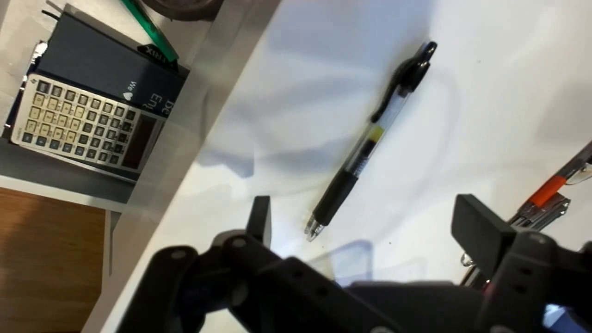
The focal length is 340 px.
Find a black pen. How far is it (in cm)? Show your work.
Location: (339, 191)
Opposite edges: (306, 234), (429, 41)
Size in pixels = sqrt((429 - 306)^2 + (234 - 41)^2) = 229 px
True size: about 14.2 cm
Distance from the camera = focal length * true size / size in pixels = 340 * 14.2 / 229 = 21.1 cm
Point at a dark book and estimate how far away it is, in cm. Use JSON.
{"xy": [108, 69], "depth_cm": 32.7}
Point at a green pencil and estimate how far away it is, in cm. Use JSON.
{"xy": [152, 32], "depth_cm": 34.5}
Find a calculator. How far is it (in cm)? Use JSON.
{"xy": [83, 122], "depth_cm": 32.9}
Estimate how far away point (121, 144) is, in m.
0.35
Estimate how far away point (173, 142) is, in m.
0.26
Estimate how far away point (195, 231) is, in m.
0.19
